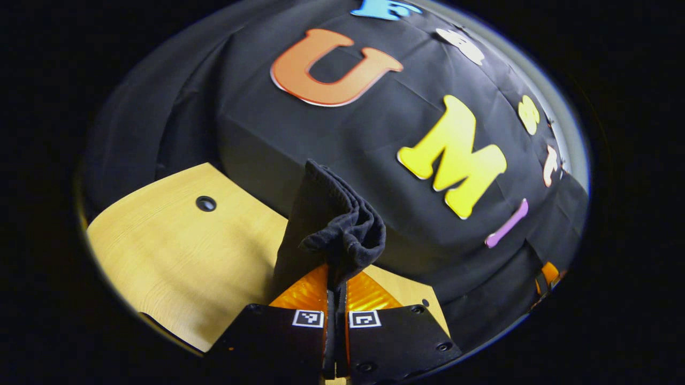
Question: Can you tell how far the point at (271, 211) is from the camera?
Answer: 47.6cm.

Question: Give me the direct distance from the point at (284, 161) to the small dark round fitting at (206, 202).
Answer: 24.6cm.

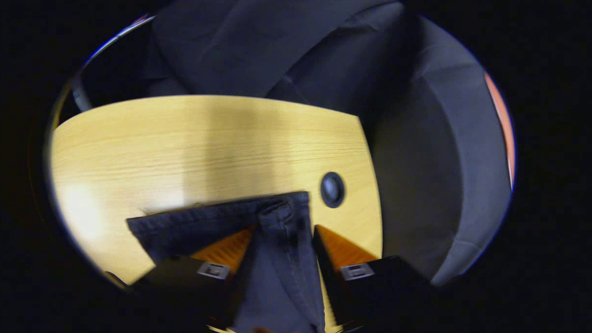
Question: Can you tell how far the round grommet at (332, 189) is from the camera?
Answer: 25.8cm.

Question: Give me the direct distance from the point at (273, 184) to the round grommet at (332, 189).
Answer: 11.2cm.

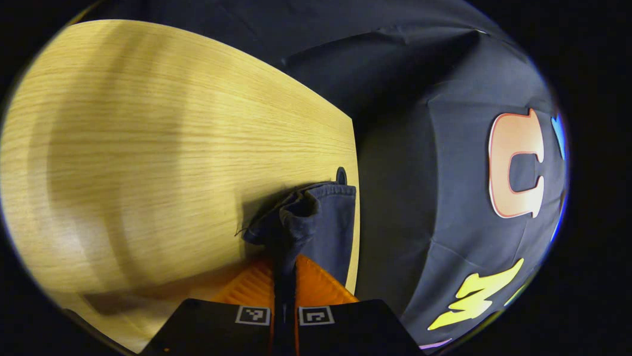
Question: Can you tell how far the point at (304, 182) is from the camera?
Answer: 19.8cm.

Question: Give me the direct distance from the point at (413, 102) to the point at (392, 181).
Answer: 19.0cm.

